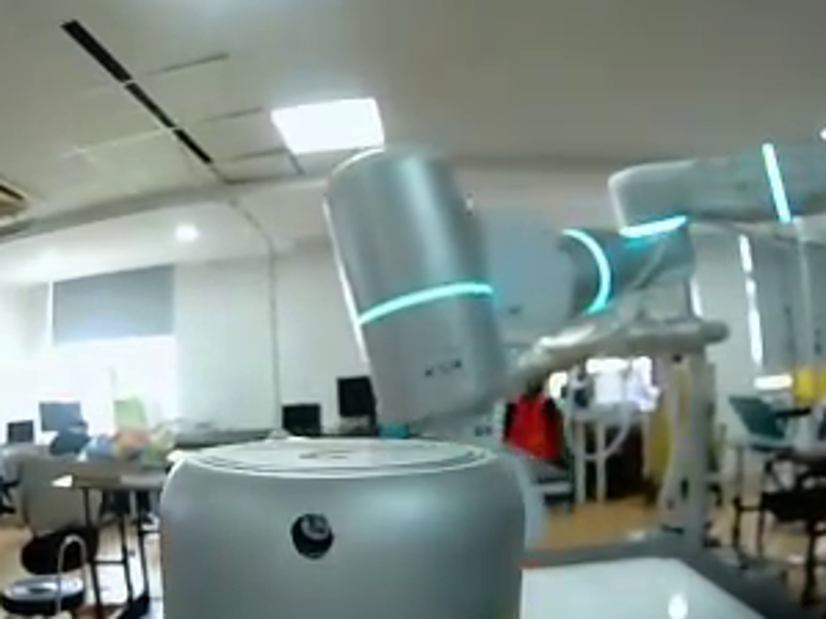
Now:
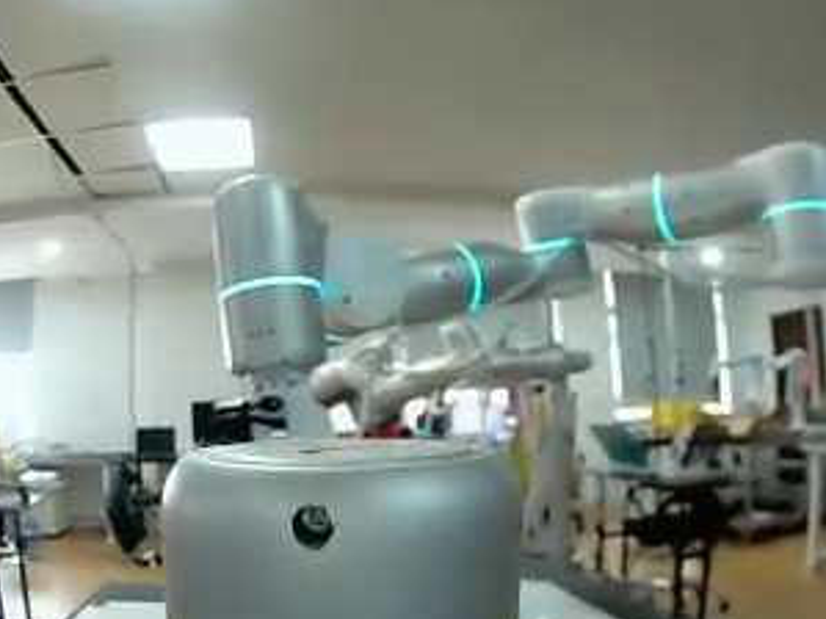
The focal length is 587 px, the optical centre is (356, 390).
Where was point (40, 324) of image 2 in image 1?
[181, 308]
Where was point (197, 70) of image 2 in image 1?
[316, 55]
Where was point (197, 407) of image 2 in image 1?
[343, 383]
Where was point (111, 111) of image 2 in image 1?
[236, 100]
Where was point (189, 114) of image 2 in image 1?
[314, 98]
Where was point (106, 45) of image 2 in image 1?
[220, 39]
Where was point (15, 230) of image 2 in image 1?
[149, 220]
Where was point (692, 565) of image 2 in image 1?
[825, 541]
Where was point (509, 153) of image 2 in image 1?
[636, 118]
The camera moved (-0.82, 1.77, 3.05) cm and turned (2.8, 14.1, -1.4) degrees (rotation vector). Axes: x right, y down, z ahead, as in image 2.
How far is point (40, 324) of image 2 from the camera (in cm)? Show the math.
Same point in image 1: (181, 308)
Lens distortion: too large to triangulate
Depth by eye ≈ 458.0 cm
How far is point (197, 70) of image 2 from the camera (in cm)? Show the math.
Same point in image 1: (316, 55)
Lens distortion: too large to triangulate
Depth by eye ≈ 241.3 cm
